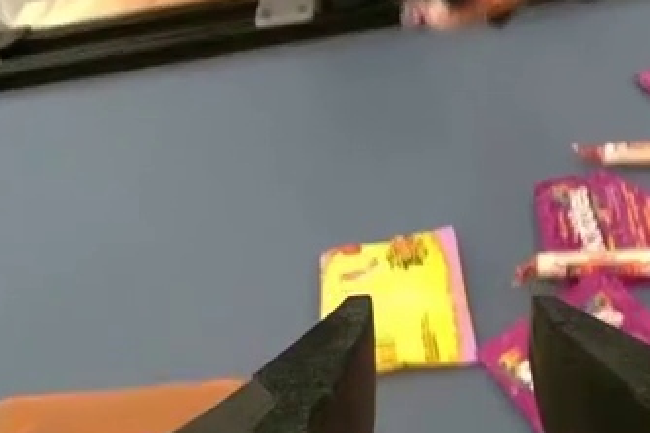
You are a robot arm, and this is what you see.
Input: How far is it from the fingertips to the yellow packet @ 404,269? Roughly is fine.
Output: 23 cm
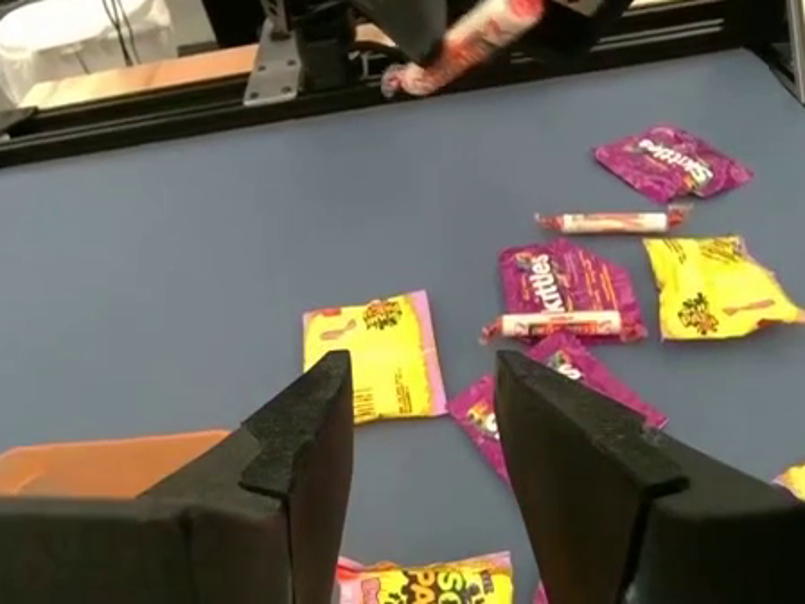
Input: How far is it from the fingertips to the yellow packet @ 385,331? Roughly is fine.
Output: 23 cm
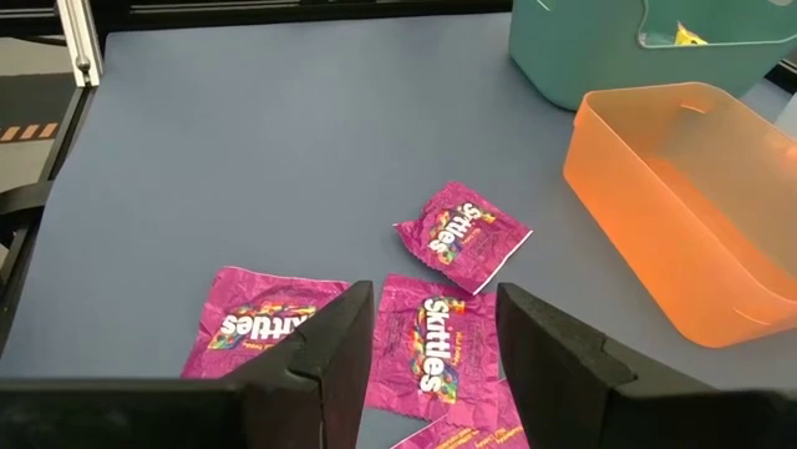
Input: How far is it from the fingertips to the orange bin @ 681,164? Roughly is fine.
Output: 33 cm
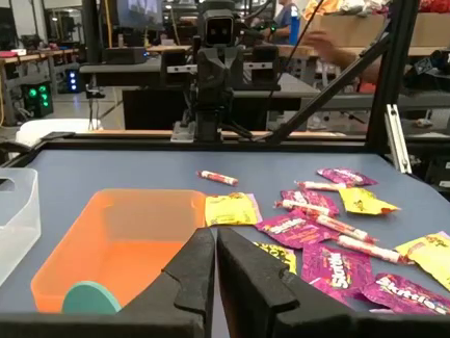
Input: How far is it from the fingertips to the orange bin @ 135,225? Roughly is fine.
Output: 30 cm
